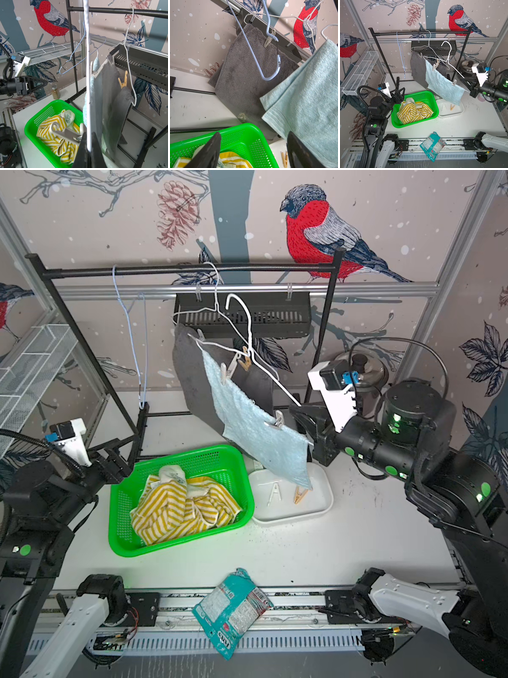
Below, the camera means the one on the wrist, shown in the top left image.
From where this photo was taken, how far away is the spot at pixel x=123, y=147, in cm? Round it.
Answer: 53
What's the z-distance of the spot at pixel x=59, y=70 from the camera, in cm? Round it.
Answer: 91
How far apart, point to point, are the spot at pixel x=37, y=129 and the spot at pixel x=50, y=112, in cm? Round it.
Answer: 12
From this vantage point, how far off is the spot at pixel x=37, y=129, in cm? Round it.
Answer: 61
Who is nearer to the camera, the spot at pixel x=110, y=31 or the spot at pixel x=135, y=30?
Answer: spot at pixel x=135, y=30
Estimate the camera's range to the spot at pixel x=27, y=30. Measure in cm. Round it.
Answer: 63
